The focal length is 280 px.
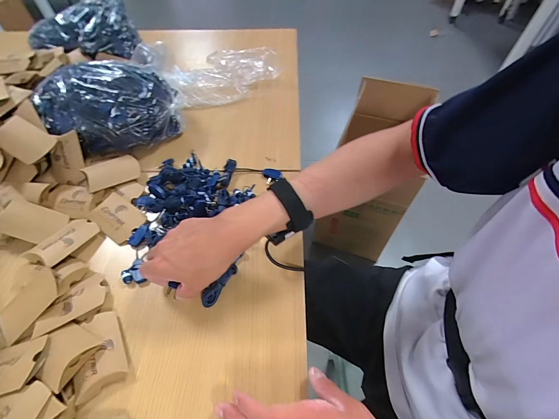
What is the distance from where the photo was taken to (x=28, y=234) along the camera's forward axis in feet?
1.40

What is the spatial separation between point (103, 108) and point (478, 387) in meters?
0.67

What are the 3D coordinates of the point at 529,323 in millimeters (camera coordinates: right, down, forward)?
(220, 100, 247)

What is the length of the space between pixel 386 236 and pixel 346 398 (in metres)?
0.92

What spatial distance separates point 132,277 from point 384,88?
3.689ft

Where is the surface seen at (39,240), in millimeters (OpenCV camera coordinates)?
(-361, 46, 427)

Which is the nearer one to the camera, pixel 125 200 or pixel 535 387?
pixel 535 387

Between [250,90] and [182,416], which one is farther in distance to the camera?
[250,90]

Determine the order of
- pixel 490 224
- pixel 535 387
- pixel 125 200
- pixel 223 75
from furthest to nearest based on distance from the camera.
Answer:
pixel 223 75
pixel 125 200
pixel 490 224
pixel 535 387

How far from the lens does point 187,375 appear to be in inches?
12.87

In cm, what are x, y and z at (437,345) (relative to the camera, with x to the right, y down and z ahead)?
(22.1, 19.1, 39.4)

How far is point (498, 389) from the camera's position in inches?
11.20

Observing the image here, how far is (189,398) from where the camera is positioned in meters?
0.32

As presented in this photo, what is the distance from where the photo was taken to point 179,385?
321 mm

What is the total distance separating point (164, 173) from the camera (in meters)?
0.47

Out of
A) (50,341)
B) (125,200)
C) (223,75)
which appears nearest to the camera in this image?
(50,341)

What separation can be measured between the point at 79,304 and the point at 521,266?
0.50 meters

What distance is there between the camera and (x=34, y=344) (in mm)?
334

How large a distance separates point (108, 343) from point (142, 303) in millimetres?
56

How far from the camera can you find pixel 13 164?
47.7cm

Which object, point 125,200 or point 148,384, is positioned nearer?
point 148,384

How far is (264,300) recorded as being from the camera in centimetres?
37.3

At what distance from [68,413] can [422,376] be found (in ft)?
1.41
